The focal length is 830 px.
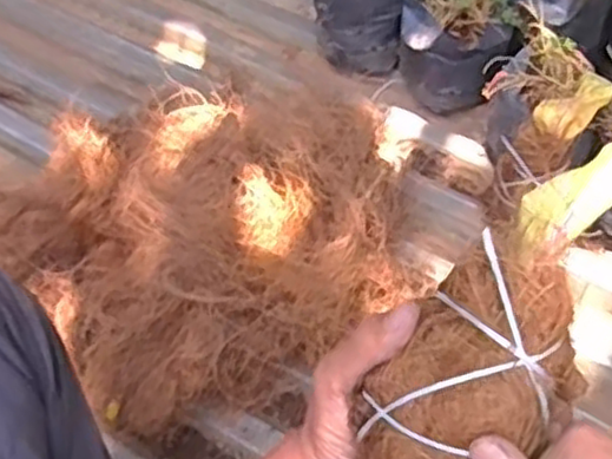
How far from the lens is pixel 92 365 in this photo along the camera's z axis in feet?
2.468

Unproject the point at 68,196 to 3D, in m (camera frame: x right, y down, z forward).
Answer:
(-0.223, -0.033, 0.807)

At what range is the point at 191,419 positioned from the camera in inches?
29.90

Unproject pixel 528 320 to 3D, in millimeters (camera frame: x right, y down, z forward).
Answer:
(84, 34, 310)

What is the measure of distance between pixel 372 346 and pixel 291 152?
461 millimetres

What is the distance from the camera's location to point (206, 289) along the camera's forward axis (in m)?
0.724

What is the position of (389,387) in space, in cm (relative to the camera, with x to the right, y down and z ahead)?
(3.3, 6.1, 32.7)

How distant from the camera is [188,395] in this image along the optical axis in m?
0.746

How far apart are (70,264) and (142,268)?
84 mm

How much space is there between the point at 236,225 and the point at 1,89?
0.485 meters

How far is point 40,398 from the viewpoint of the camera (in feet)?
1.507

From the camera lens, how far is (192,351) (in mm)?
738

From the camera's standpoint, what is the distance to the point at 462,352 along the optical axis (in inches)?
12.18

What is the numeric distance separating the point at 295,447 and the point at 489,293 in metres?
0.128

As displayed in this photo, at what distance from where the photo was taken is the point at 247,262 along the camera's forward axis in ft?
2.325

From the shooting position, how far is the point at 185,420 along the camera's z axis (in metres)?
0.760

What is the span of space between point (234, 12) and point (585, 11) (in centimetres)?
46.6
